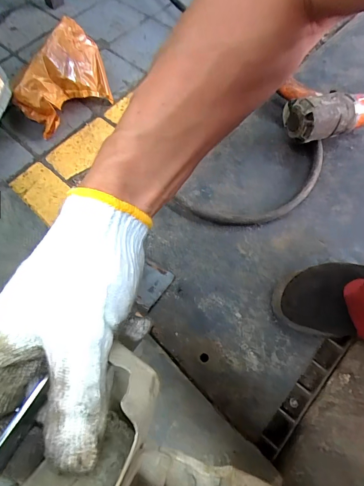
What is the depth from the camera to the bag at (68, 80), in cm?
61.9
